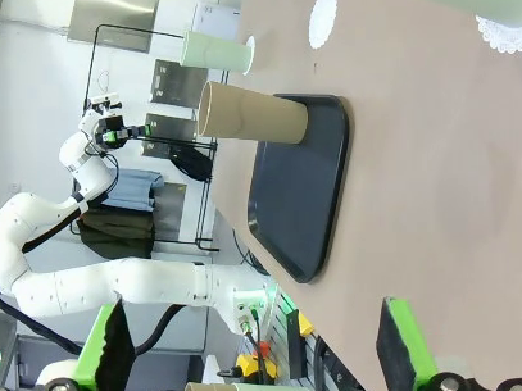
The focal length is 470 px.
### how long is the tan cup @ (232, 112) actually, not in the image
17.1 cm

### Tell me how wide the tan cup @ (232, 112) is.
6.9 cm

